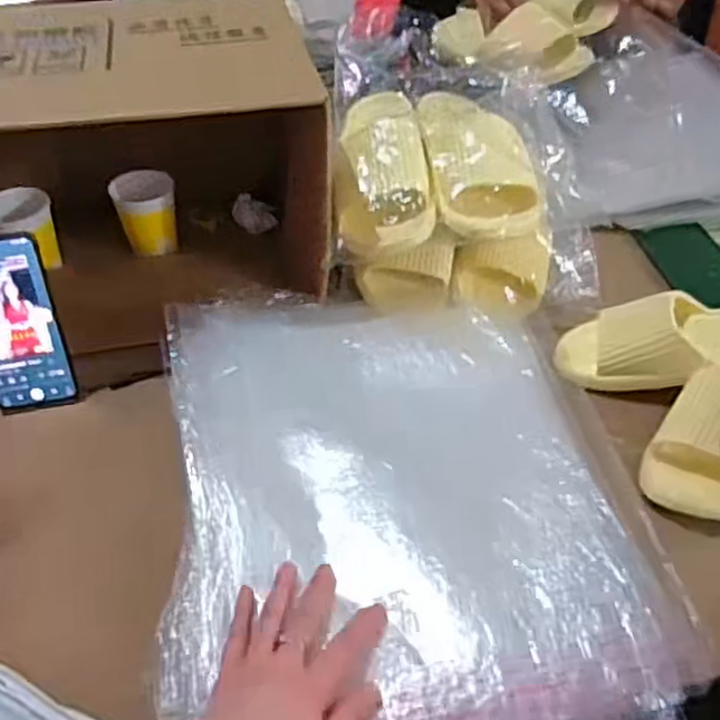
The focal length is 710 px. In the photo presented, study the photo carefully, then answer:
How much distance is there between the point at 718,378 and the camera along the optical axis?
612 mm

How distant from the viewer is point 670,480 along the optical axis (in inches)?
23.54

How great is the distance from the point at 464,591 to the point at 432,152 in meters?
0.416

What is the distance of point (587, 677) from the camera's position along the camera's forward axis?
0.456 metres

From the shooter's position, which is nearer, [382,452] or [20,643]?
[20,643]

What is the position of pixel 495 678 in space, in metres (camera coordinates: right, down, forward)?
(0.089, 0.209, 0.456)

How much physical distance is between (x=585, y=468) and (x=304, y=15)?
245.5 centimetres

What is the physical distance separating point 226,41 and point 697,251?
0.590 m

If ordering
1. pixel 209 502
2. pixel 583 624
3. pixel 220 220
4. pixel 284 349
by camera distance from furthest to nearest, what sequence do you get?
pixel 220 220, pixel 284 349, pixel 209 502, pixel 583 624

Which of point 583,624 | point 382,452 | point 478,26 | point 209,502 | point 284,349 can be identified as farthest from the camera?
point 478,26

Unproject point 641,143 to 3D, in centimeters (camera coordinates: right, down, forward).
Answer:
(41.0, -31.5, 106.1)

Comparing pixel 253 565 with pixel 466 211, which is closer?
pixel 253 565

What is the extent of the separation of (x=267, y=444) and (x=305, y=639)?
0.174 m

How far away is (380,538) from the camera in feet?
1.745

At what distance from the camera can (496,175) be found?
0.685 meters

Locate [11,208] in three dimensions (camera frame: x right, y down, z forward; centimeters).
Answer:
(-37.2, -16.2, 75.5)

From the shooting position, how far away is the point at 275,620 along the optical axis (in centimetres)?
46.9

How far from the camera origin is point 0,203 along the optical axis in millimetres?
749

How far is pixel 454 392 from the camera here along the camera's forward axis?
25.18 inches

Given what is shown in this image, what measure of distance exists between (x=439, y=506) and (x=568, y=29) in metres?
0.750

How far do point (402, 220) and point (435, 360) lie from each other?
0.446 feet

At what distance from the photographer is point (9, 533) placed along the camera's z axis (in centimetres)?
56.4

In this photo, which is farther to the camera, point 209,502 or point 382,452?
point 382,452
